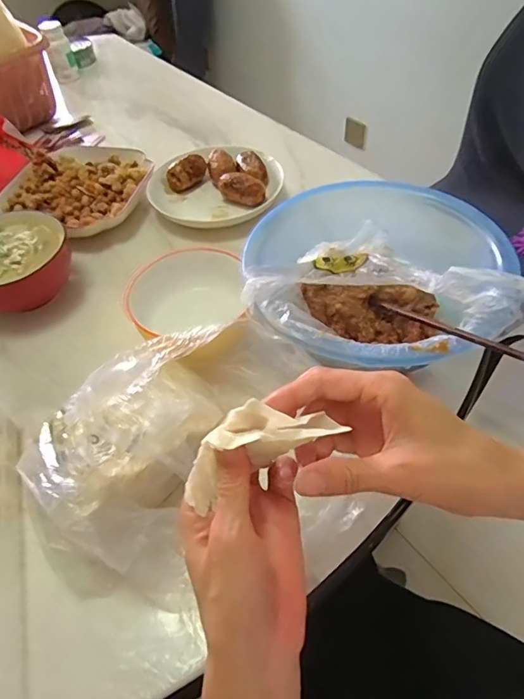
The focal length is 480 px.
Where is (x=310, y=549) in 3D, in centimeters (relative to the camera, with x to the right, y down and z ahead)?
(3.6, 14.8, 35.3)

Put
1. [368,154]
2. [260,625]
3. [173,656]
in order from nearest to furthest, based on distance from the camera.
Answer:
[260,625]
[173,656]
[368,154]

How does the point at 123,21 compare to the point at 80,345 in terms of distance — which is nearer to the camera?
the point at 80,345

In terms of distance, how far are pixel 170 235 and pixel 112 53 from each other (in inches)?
23.59

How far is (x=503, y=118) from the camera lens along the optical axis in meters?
1.082

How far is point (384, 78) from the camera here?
1456 mm

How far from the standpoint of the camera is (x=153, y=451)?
0.343 metres

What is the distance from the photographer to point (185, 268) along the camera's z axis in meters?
0.524

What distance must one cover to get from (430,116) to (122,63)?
3.081 feet

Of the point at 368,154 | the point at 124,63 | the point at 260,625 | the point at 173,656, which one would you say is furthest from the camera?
the point at 368,154

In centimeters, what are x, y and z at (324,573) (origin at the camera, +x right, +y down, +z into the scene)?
(4.6, 16.3, 34.9)

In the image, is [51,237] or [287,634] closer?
[287,634]

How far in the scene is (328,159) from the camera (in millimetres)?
699

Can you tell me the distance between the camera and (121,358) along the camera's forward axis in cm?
38.2

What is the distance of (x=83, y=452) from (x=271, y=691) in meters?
0.192

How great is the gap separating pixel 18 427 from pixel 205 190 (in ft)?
1.280

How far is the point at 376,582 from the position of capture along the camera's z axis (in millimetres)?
550

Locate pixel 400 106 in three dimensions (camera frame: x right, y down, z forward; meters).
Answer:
(0.431, -0.753, 1.486)

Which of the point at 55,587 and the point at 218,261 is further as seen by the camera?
the point at 218,261

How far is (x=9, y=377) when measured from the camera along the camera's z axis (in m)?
0.481

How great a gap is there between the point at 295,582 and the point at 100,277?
430 millimetres

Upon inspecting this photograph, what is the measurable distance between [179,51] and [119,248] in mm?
1504

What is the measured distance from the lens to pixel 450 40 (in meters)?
1.263
